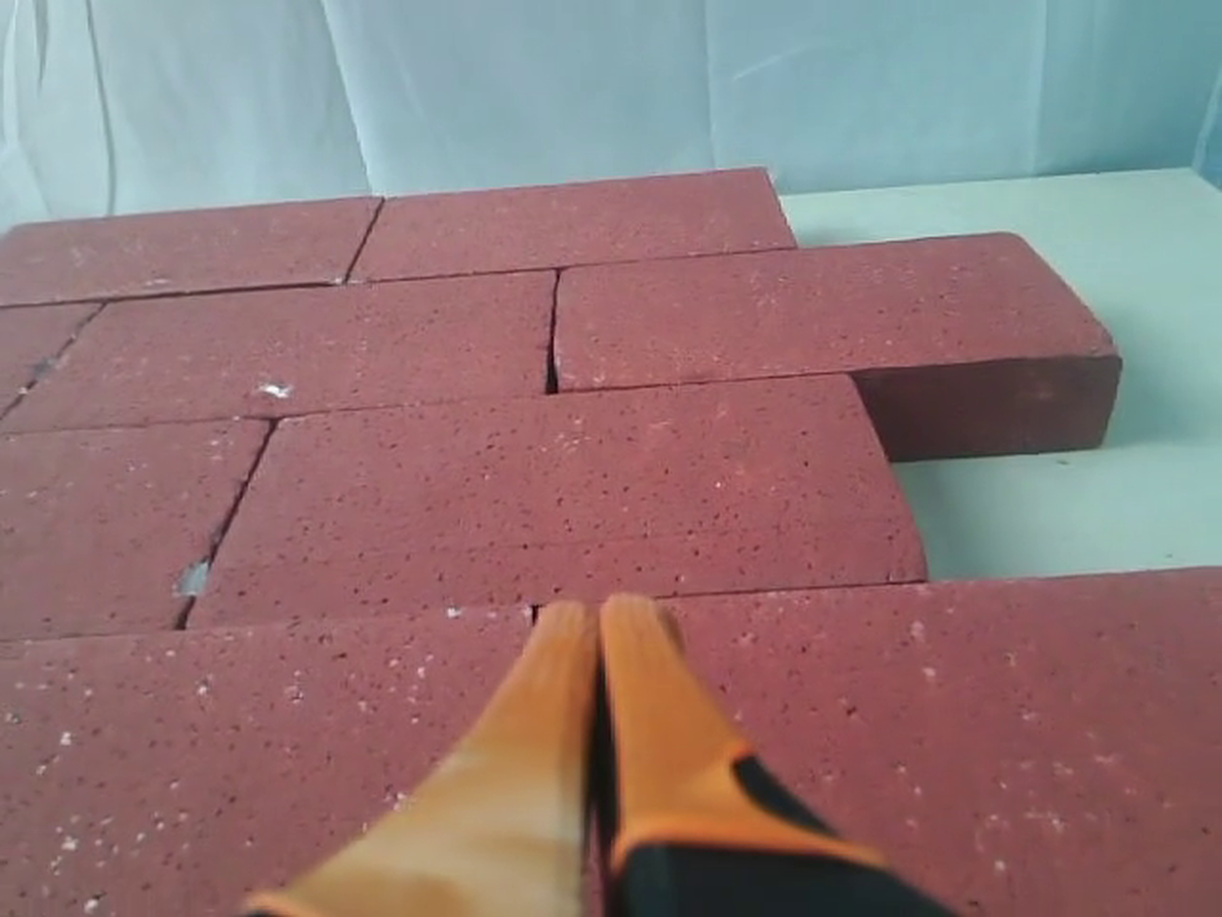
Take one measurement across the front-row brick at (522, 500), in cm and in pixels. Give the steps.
Real size: about 23.5 cm
Edges: (236, 520), (893, 476)
Apparent size = sqrt((893 - 236)^2 + (520 - 476)^2) = 658 px
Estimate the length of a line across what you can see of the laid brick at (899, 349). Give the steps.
Real size: about 23.1 cm
Edges: (559, 371), (1109, 336)
Apparent size = sqrt((1109 - 559)^2 + (371 - 336)^2) = 551 px
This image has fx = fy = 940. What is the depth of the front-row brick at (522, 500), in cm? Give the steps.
Distance from the camera = focal length * real size / apparent size = 940 * 23.5 / 658 = 33.6 cm
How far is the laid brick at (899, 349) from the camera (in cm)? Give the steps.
Distance from the camera = focal length * real size / apparent size = 940 * 23.1 / 551 = 39.4 cm
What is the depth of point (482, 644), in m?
0.282
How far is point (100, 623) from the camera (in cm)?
30.5
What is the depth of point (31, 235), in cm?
58.6
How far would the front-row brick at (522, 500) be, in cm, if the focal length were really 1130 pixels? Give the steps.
Distance from the camera = focal length * real size / apparent size = 1130 * 23.5 / 658 = 40.4 cm
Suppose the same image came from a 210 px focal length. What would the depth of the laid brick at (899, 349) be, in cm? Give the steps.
Distance from the camera = focal length * real size / apparent size = 210 * 23.1 / 551 = 8.8 cm
